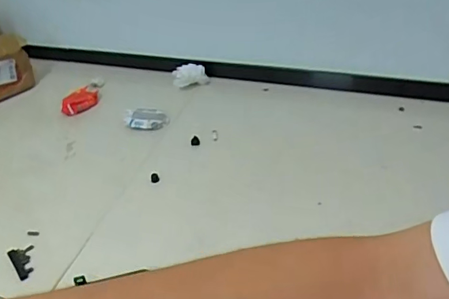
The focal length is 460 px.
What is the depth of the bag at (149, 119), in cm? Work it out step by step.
Endpoints: (124, 118), (168, 121)
Actual span ≈ 10.9 cm
Apparent span = √((168 - 124)² + (121 - 118)²) = 44 px
Distance = focal length · actual span / apparent span = 460 · 10.9 / 44 = 114.0 cm
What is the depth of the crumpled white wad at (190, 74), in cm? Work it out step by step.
Endpoints: (173, 83), (208, 77)
Actual span ≈ 9.6 cm
Apparent span = √((208 - 173)² + (83 - 77)²) = 36 px
Distance = focal length · actual span / apparent span = 460 · 9.6 / 36 = 122.7 cm
